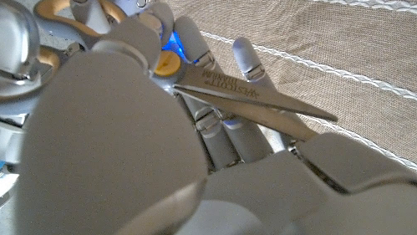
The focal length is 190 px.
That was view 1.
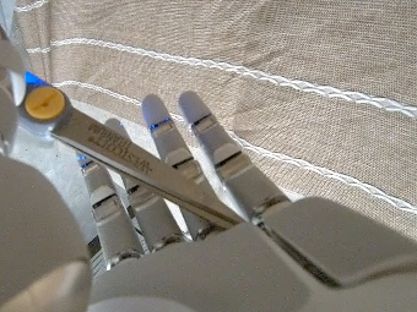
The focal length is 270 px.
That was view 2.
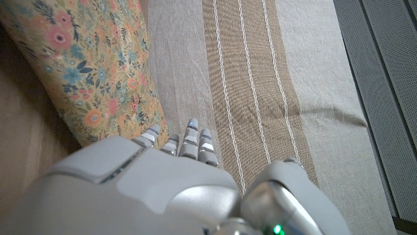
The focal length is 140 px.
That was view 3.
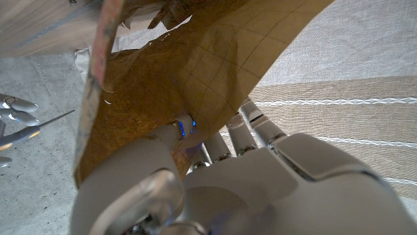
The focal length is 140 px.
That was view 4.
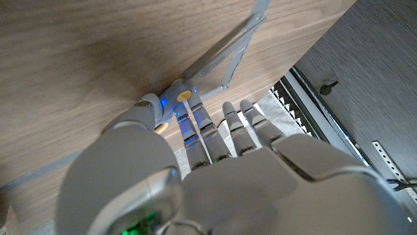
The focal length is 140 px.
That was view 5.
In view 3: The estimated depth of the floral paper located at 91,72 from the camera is 16.2 cm.
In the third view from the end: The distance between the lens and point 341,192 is 50.7 cm.
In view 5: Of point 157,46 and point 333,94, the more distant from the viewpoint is point 333,94.
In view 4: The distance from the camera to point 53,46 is 52.0 cm.
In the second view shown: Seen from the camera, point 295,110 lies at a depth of 44.2 cm.
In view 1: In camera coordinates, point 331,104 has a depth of 39.1 cm.
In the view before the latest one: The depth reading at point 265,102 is 46.7 cm.
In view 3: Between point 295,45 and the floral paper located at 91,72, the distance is 69.8 cm.
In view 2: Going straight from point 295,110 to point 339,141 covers 6.7 cm.
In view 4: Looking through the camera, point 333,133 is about 42.5 cm away.
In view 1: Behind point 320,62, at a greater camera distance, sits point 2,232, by 44.2 cm.
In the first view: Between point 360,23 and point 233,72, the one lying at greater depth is point 233,72.
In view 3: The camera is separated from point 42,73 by 13.3 cm.
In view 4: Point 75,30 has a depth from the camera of 40.5 cm.
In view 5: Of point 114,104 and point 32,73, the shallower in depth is point 32,73.
